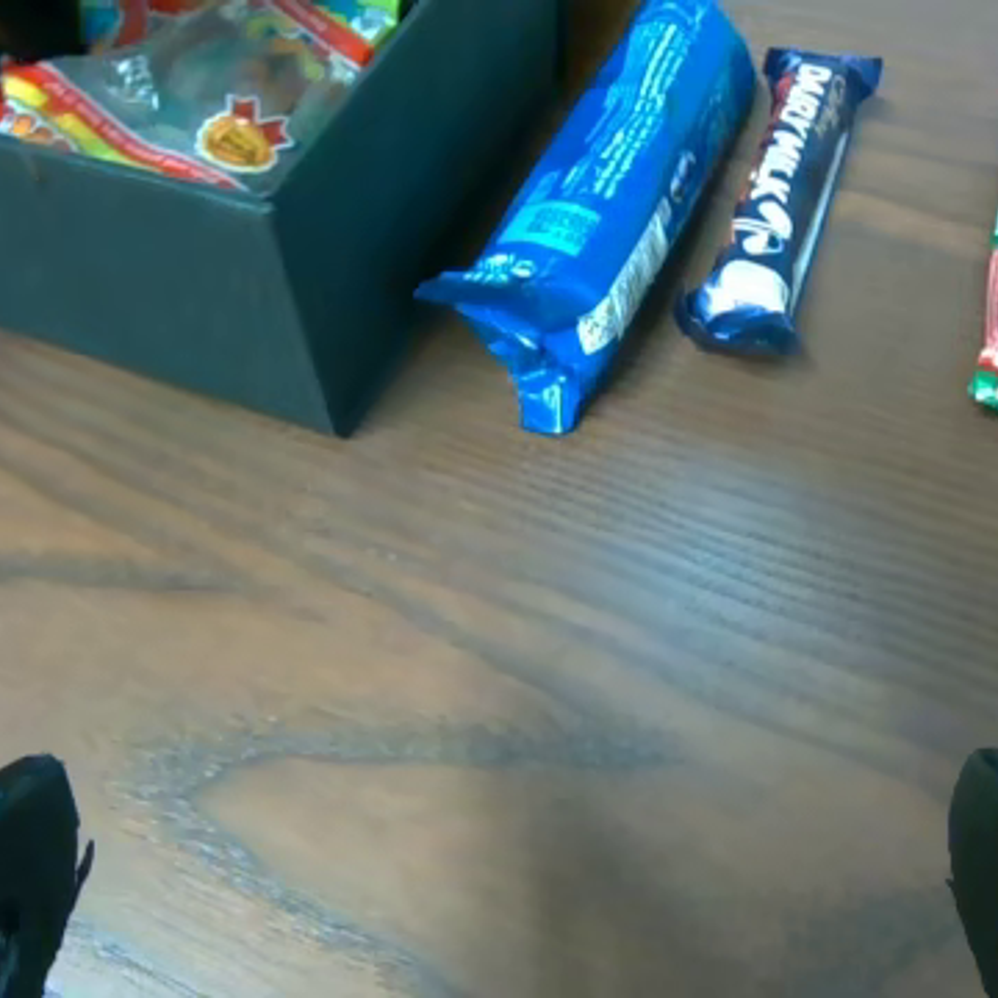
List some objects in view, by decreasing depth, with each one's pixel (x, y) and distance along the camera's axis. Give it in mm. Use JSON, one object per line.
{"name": "red and yellow snack bag", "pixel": [225, 95], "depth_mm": 295}
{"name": "blue snack package", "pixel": [749, 300], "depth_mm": 235}
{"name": "blue snack package", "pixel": [555, 292], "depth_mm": 215}

